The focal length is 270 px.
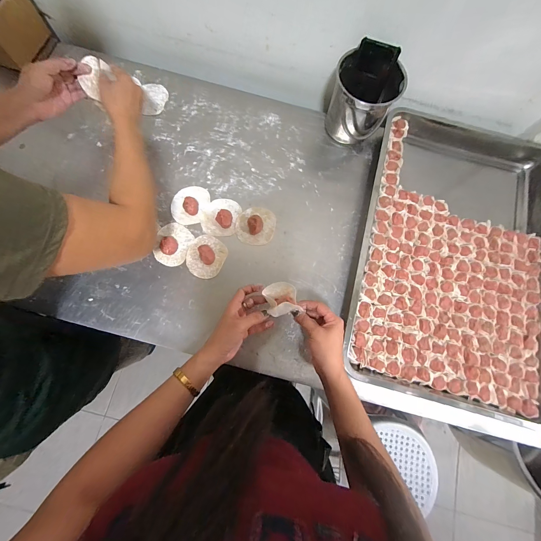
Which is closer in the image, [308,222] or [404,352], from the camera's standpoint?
[404,352]

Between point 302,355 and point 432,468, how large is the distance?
65.6cm

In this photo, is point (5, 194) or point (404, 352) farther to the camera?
point (404, 352)

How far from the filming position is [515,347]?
1.716 ft

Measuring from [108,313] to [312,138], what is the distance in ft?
1.91

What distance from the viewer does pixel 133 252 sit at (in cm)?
38.6

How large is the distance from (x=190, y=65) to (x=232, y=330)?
730 millimetres

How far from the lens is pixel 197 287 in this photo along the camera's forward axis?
0.52 metres

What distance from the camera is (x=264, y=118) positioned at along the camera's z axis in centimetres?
61.2

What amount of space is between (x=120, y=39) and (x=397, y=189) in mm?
784

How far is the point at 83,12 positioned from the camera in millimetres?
596

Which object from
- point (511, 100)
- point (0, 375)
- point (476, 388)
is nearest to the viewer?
point (0, 375)

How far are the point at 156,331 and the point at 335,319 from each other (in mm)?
332

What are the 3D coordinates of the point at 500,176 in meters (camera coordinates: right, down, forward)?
(0.574, -0.236, 0.675)

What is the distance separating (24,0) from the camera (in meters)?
0.55

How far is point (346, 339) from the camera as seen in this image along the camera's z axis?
0.48 meters

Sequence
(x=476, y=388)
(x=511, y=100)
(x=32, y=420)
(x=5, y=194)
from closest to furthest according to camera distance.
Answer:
(x=5, y=194), (x=32, y=420), (x=476, y=388), (x=511, y=100)

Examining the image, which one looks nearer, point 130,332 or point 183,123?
point 130,332

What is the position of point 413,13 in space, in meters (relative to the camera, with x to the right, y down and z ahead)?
(0.259, -0.469, 0.477)

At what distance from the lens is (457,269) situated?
54.9 centimetres

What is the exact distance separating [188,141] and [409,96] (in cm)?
50.4

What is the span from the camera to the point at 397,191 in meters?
0.57

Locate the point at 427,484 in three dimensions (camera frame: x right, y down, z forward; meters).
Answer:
(0.450, 0.617, 0.797)
